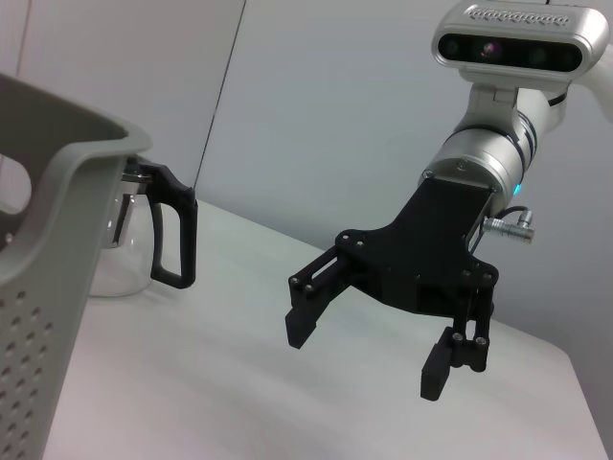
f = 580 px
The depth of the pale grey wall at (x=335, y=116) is 844 millimetres.
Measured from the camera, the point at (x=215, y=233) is 765 millimetres away.
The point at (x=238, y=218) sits 860 millimetres from the camera.
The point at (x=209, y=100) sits 866 millimetres from the camera.
